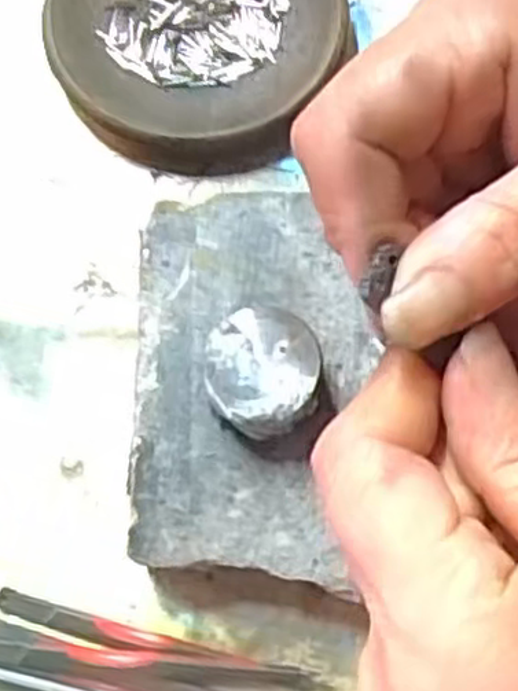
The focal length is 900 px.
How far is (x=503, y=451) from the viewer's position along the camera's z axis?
172 mm

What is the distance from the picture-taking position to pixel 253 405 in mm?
259

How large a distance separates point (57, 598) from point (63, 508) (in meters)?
0.028

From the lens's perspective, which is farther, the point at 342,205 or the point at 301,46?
the point at 301,46

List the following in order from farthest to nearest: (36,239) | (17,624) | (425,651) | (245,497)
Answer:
1. (36,239)
2. (17,624)
3. (245,497)
4. (425,651)

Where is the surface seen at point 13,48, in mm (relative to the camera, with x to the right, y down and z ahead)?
(-98, -118, 356)

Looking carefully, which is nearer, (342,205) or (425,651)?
(425,651)

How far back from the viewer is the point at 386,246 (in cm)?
17.3

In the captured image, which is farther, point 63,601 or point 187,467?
point 63,601

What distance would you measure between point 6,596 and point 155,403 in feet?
0.272

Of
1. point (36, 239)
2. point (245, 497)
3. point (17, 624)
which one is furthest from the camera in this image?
point (36, 239)

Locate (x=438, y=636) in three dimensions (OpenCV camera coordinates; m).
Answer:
(0.029, 0.046, 0.146)

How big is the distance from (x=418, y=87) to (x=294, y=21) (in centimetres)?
19.4

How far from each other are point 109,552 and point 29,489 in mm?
35

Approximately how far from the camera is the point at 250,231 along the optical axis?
292 millimetres

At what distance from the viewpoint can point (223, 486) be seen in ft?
0.906

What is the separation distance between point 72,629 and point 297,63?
0.698 ft

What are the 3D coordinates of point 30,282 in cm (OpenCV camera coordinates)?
(-8.2, -2.3, 33.0)

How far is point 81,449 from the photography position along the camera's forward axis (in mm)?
319

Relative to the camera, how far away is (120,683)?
0.293 m

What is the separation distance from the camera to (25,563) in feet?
1.017

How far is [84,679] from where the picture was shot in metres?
0.292

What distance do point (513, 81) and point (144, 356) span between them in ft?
0.504
